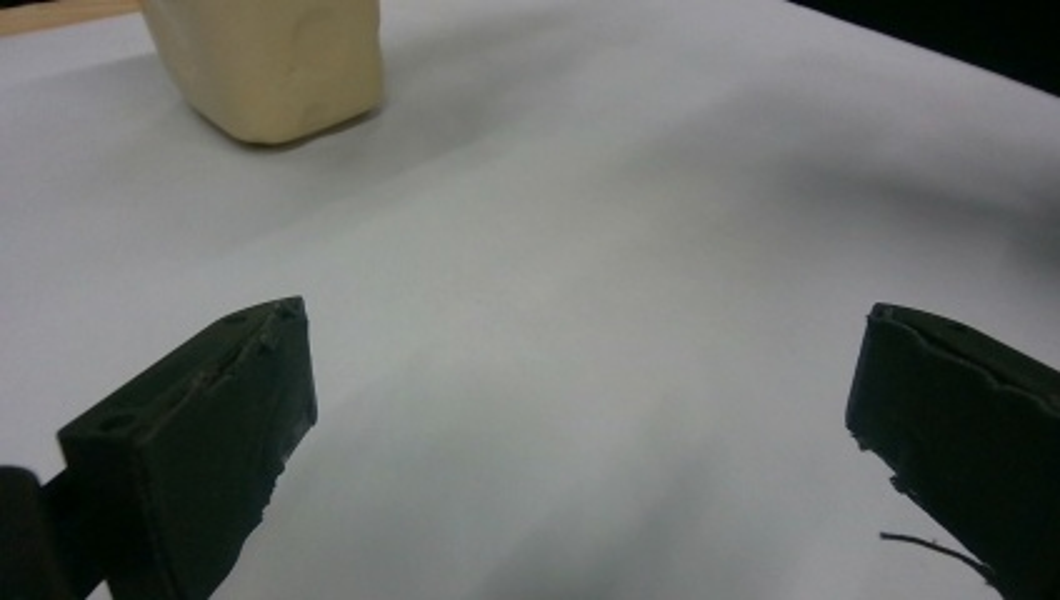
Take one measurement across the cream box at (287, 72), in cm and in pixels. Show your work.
Real span ≈ 9.6 cm
Opposite edges: (168, 72), (381, 72)
Span in pixels = 381 − 168 = 213 px
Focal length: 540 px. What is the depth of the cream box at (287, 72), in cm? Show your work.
Distance from the camera = focal length × real span / span in pixels = 540 × 9.6 / 213 = 24.3 cm
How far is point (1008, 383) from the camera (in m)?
0.064
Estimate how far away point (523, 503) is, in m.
0.156
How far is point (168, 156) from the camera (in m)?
0.246
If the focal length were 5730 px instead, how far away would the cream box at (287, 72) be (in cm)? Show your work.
Distance from the camera = focal length × real span / span in pixels = 5730 × 9.6 / 213 = 258.3 cm
